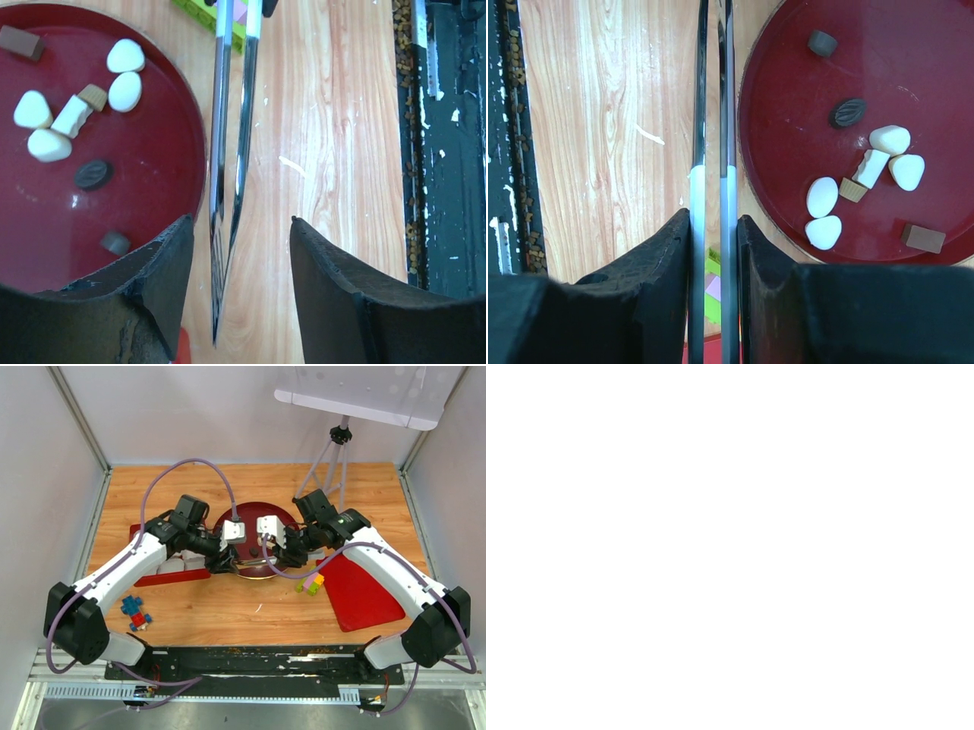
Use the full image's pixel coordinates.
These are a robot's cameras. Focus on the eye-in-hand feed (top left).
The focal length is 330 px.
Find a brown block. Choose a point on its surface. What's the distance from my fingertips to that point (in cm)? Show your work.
Where the fingertips would meet: at (241, 223), depth ≈ 14.9 cm
Brown block: at (18, 41), depth ≈ 30.4 cm
Forward = object depth - fingertip depth = 30.4 - 14.9 = 15.5 cm
Right of the fingertips ≈ -20.9 cm
Down from the fingertips ≈ -15.2 cm
Total distance = √(forward² + right² + down²) = √(15.5² + (-20.9)² + (-15.2)²) = 30.1 cm
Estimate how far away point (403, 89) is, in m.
0.35
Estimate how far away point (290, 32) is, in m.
0.34
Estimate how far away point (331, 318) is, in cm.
8.0
